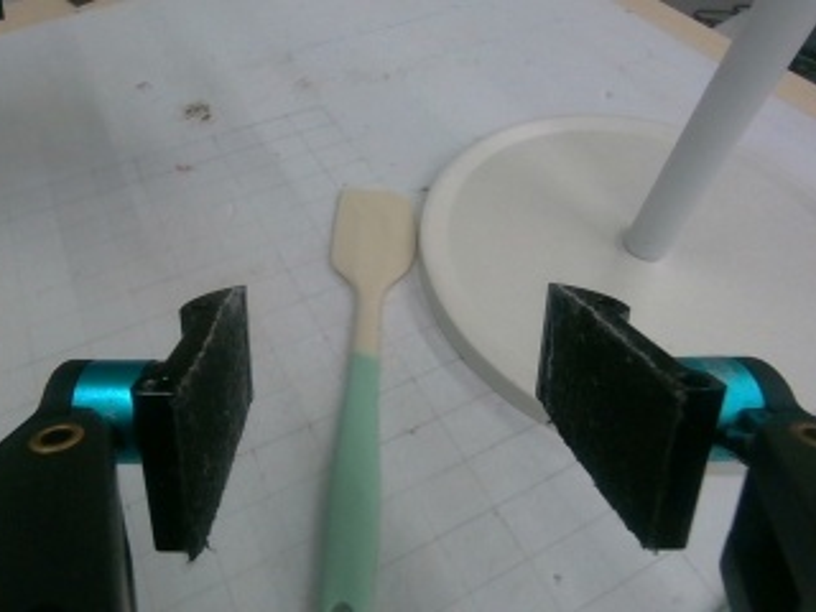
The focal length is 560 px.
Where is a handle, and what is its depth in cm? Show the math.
Position in the image: (353, 529)
Endpoints: (332, 481), (377, 484)
Apparent size = sqrt((377 - 332)^2 + (484 - 481)^2) = 45 px
True size: about 1.6 cm
Depth = focal length * true size / apparent size = 560 * 1.6 / 45 = 19.9 cm
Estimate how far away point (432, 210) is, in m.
0.274
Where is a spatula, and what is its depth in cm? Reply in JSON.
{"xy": [373, 215], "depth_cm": 28.6}
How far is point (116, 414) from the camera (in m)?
0.072
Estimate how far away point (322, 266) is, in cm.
26.8
